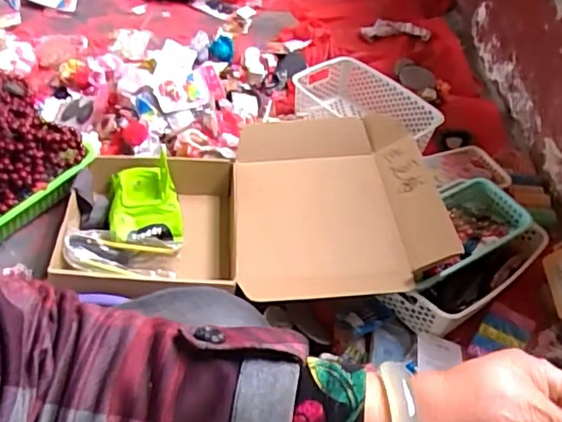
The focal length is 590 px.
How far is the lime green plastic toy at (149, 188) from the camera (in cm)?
101.1
